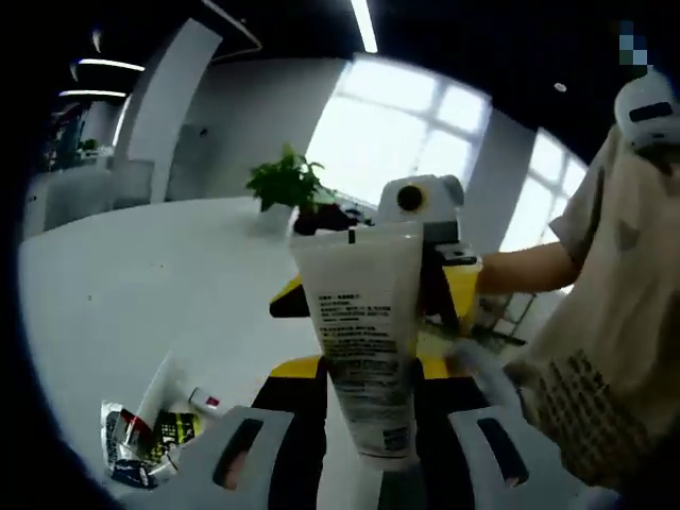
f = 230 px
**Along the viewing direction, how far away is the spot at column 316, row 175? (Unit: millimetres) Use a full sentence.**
From where the picture was taken, the spot at column 316, row 175 is about 946 mm away.

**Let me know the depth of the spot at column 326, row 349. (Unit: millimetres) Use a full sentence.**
The depth of the spot at column 326, row 349 is 96 mm.

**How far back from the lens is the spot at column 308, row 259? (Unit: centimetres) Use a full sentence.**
The spot at column 308, row 259 sits 8.3 cm from the camera.

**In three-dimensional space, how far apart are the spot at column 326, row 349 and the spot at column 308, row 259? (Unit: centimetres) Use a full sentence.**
Measured in 3D, the distance from the spot at column 326, row 349 to the spot at column 308, row 259 is 4.3 cm.

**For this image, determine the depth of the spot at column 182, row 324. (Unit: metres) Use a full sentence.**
The depth of the spot at column 182, row 324 is 0.292 m.

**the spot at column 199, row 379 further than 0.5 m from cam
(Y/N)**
N.

